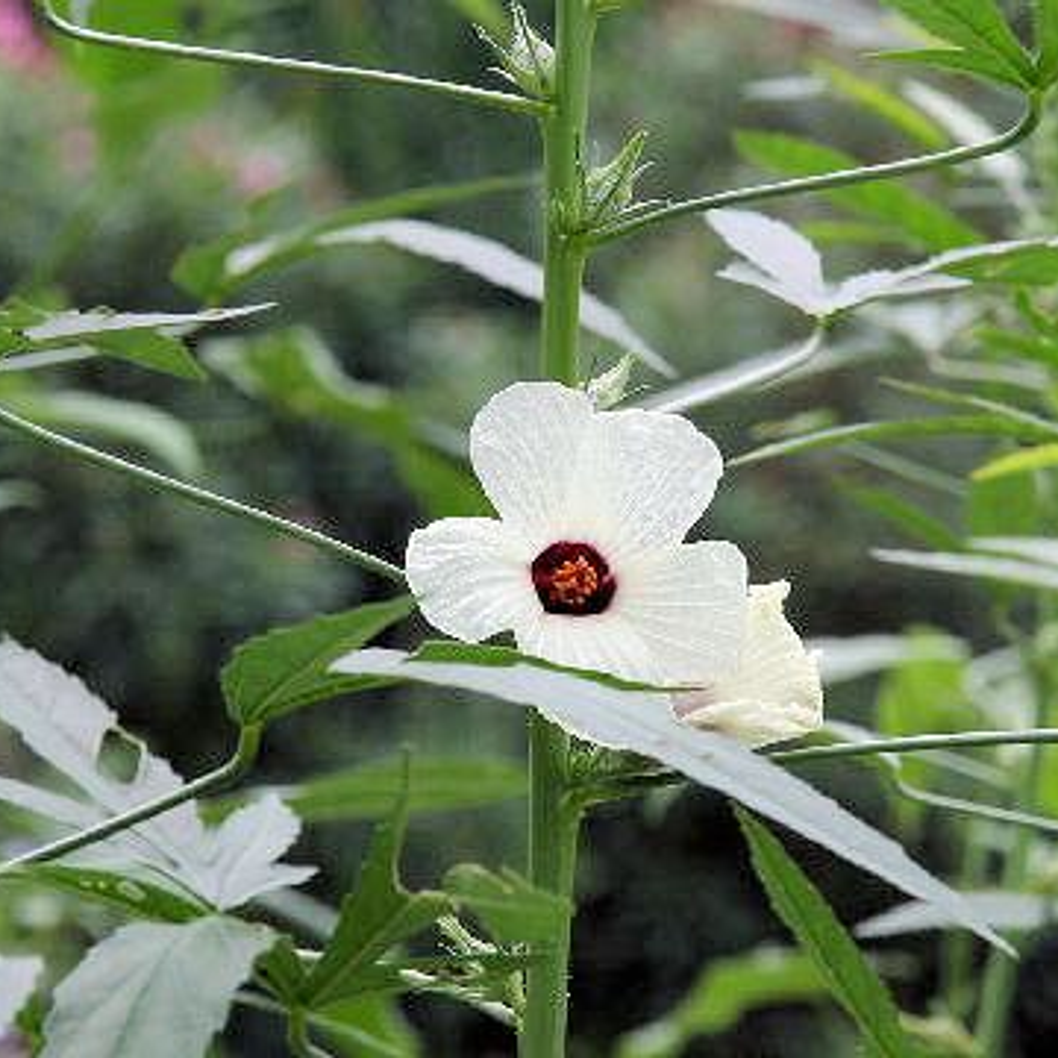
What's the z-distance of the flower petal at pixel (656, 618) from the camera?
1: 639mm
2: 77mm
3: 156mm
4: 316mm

1: 639mm

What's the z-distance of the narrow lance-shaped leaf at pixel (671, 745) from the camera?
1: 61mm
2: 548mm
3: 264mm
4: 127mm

2: 548mm

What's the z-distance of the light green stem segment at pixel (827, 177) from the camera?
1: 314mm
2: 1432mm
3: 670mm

3: 670mm

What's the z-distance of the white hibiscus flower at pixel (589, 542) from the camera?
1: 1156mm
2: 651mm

2: 651mm

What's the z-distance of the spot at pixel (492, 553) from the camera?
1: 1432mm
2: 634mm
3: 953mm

2: 634mm

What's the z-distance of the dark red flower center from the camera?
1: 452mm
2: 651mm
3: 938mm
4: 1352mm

2: 651mm

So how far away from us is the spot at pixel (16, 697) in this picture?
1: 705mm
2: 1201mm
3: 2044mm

1: 705mm

